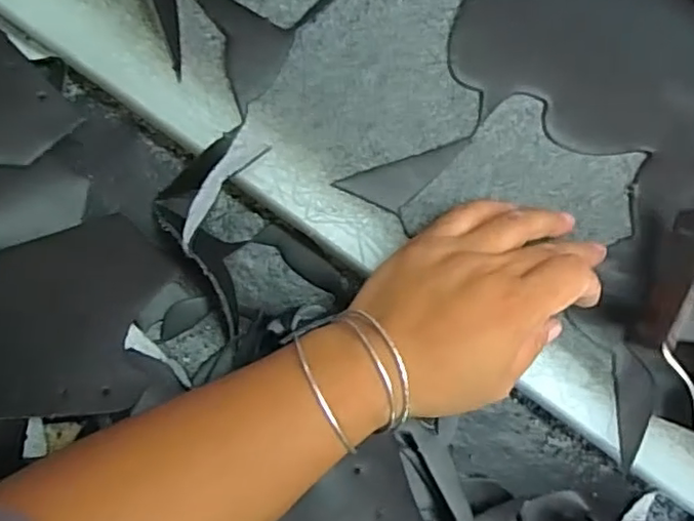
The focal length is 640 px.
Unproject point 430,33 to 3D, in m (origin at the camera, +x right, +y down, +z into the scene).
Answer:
(0.045, -0.124, 0.357)

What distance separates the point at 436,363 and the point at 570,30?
21.4 centimetres

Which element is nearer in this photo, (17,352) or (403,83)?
(17,352)

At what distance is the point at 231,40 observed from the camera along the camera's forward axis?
333mm

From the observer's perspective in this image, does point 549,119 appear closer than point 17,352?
No

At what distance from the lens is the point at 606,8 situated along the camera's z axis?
0.38m

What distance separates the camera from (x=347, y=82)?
34.7 cm

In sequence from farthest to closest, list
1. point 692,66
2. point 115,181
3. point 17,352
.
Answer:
1. point 692,66
2. point 115,181
3. point 17,352

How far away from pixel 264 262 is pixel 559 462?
225 mm

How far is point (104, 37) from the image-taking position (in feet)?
1.05

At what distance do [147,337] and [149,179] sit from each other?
0.291 feet

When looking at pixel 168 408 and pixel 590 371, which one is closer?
pixel 168 408

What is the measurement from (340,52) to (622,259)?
0.666 feet

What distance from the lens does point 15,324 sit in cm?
31.5

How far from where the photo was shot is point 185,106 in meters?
0.33

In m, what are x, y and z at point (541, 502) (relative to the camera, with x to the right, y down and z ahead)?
(0.125, 0.156, 0.408)

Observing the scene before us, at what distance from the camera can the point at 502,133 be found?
0.36 meters

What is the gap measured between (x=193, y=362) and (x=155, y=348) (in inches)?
0.89

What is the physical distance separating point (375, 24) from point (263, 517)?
258 millimetres

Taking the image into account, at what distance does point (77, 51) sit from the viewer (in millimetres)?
322

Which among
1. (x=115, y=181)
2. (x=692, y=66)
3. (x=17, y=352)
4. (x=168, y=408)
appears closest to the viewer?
(x=168, y=408)

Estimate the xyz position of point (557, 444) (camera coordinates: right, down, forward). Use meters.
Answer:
(0.133, 0.117, 0.404)

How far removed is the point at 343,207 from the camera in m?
0.34
